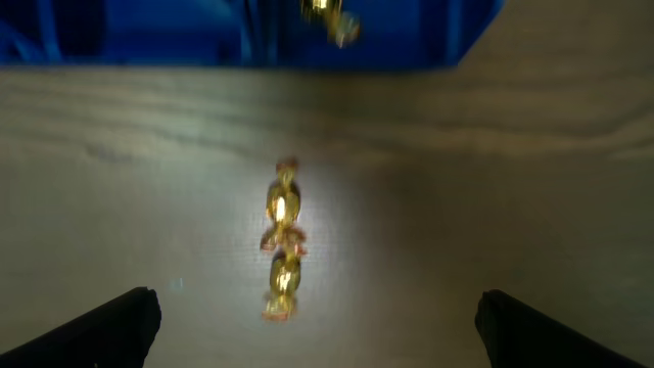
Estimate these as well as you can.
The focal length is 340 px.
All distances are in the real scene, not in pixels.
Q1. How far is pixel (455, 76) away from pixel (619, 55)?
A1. Around 0.113 meters.

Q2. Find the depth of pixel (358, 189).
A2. Around 0.225 meters.

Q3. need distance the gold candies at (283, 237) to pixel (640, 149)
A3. Around 0.259 meters.

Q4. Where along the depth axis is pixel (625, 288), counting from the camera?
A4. Around 0.258 meters.

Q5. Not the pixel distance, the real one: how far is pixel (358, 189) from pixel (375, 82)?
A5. Around 0.070 meters.

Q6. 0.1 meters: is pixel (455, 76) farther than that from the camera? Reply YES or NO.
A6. YES.

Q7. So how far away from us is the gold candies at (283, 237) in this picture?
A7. Around 0.226 meters.

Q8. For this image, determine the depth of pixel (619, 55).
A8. Around 0.222 meters.

